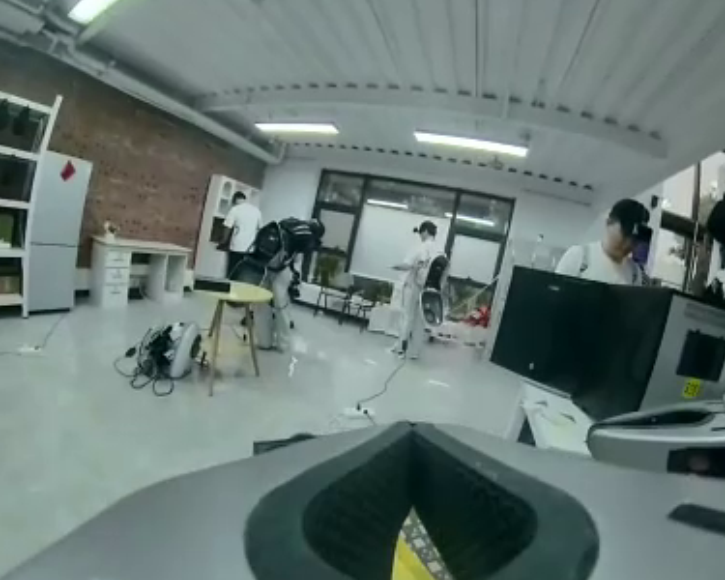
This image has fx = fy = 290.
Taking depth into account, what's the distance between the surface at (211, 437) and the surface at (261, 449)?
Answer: 4.1 feet
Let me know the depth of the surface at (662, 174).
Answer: I'd estimate 7.1 feet.
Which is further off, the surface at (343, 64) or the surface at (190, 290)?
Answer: The surface at (190, 290), it's more distant.
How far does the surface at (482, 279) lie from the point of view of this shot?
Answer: 14.4 feet or so.
